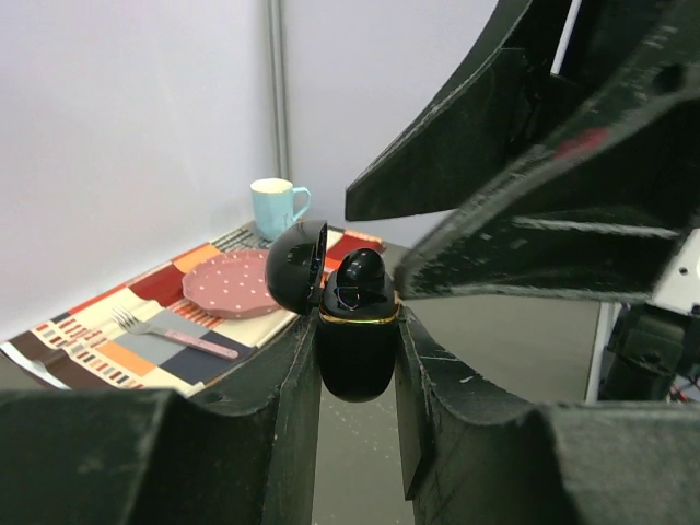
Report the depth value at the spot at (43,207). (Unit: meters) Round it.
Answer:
0.61 m
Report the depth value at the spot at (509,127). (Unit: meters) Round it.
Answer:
0.15 m
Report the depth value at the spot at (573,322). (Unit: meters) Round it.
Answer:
0.66 m
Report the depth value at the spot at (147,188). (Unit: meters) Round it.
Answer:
0.75 m
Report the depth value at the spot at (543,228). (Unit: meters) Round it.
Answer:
0.12 m
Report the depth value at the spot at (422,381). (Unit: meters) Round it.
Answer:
0.09 m
